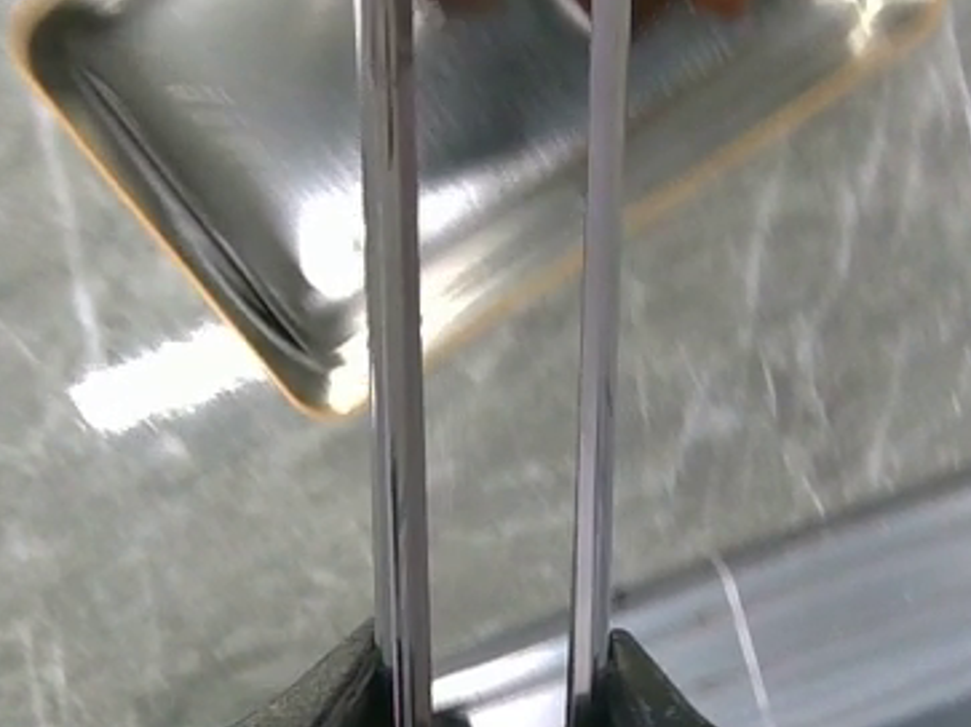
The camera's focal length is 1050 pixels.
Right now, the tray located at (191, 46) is 8.1 inches from the gripper tips.
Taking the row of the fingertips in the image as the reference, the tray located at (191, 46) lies above it.
